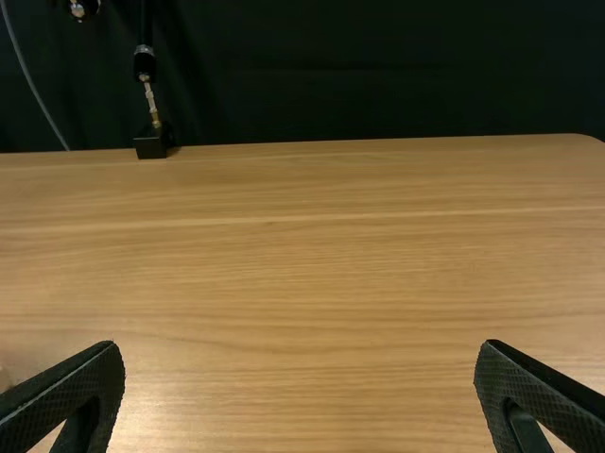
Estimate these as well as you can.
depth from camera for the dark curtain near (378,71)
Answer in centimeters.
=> The dark curtain near (378,71) sits about 64.6 centimeters away.
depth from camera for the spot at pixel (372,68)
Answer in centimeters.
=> The spot at pixel (372,68) sits about 64.4 centimeters away.
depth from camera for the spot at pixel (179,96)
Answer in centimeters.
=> The spot at pixel (179,96) sits about 68.4 centimeters away.
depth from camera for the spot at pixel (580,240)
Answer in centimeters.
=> The spot at pixel (580,240) sits about 37.1 centimeters away.
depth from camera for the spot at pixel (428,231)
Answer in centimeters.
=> The spot at pixel (428,231) sits about 39.0 centimeters away.
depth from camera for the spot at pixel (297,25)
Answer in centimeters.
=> The spot at pixel (297,25) sits about 61.1 centimeters away.
